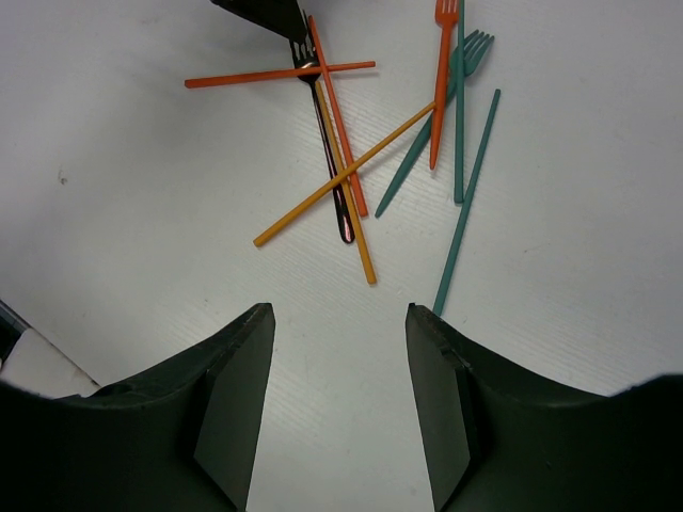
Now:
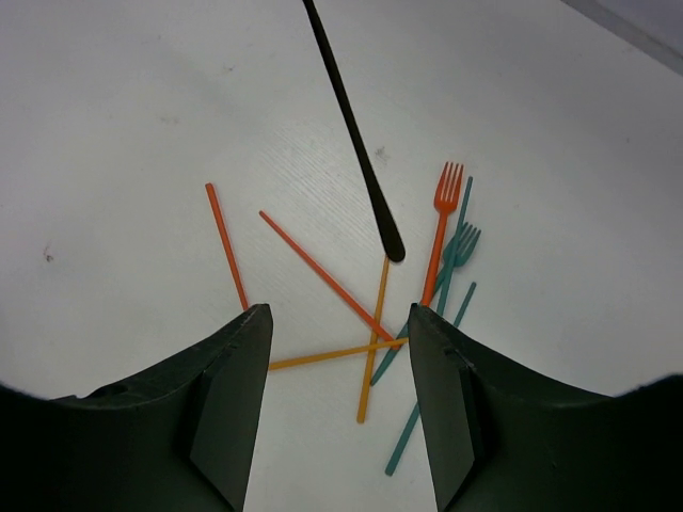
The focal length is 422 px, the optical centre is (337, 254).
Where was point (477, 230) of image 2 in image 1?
[489, 37]
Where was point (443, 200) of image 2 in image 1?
[445, 12]
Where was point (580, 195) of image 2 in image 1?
out of view
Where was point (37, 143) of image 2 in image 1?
[36, 79]
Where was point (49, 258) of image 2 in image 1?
[64, 181]
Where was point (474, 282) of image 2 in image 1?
[497, 88]
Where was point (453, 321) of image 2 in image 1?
[478, 137]
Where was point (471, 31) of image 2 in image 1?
out of view
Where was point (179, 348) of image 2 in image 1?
[194, 234]
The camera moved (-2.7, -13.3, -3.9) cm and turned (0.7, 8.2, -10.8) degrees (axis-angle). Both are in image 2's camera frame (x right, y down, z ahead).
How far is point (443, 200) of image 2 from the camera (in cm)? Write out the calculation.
In image 1: (445, 12)
Lens distortion: small
Without the rotation = (445, 12) rotated by (-0.7, -8.2, 10.8) degrees = (423, 44)
Shift in y = 44 - 200 = -156 px
Pixels from centre = 44 - 254 = -210 px
Depth = (focal length * move down - pixels from centre * move ahead) / shift = (422 * (-13.3) - (-210) * (-3.9)) / (-156) = (-5612.6 - 819) / (-156) = -6431.6 / (-156) = 41.2 cm
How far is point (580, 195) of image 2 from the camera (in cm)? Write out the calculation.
In image 1: out of view, so can't triangulate
Depth by eye ~ 40.1 cm
